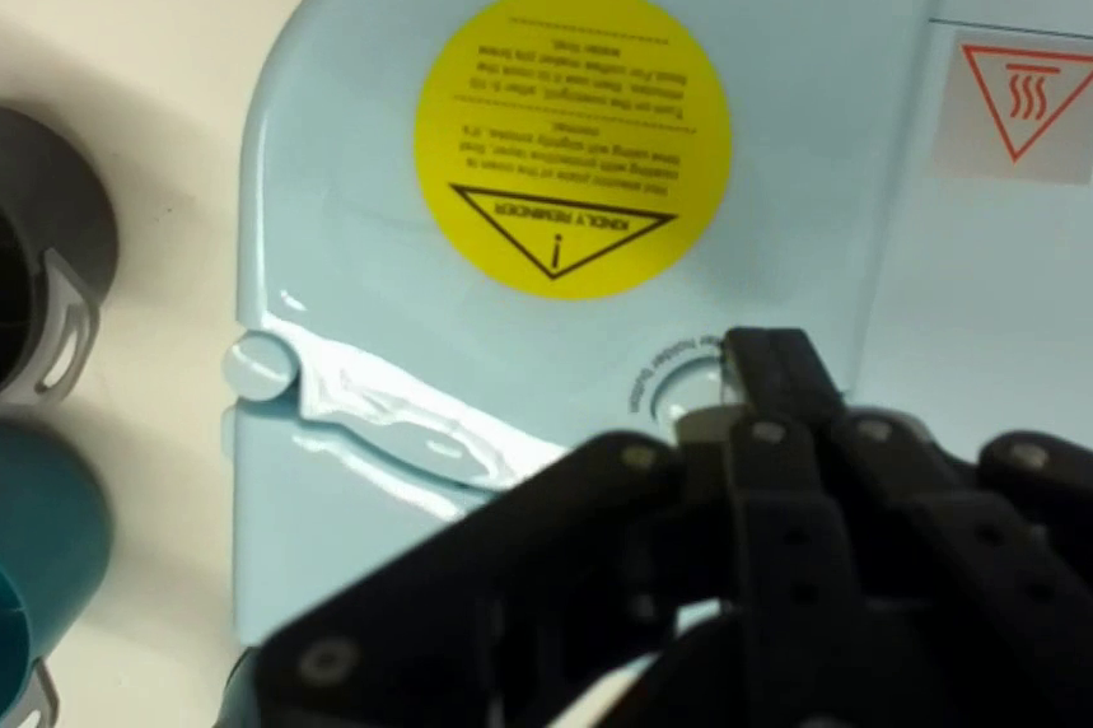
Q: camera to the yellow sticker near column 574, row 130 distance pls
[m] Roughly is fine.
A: About 0.19 metres
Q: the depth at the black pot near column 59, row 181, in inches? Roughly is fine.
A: About 14 inches
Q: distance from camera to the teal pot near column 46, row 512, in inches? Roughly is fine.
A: About 16 inches
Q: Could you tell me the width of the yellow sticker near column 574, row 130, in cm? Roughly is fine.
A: About 6 centimetres
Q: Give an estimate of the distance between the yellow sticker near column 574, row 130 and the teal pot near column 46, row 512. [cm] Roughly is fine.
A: About 34 centimetres
